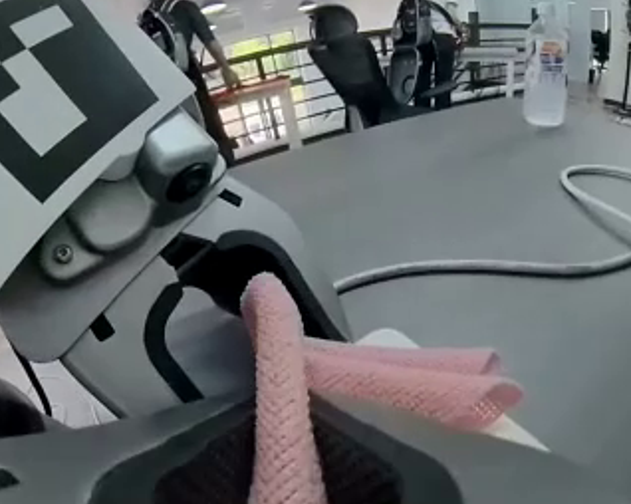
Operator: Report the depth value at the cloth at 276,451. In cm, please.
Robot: 7.6 cm.
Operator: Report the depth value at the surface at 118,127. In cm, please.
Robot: 7.9 cm.
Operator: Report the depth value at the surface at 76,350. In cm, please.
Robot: 7.6 cm.
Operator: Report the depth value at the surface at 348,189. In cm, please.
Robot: 34.2 cm.
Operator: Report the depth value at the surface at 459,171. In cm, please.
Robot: 33.8 cm.
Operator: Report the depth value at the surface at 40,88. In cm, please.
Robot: 5.9 cm.
